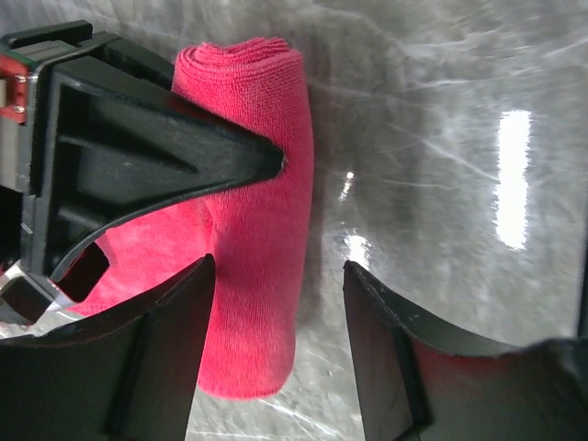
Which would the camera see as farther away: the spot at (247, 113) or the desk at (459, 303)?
the desk at (459, 303)

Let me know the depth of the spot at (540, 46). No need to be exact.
128 millimeters

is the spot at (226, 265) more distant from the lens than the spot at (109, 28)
no

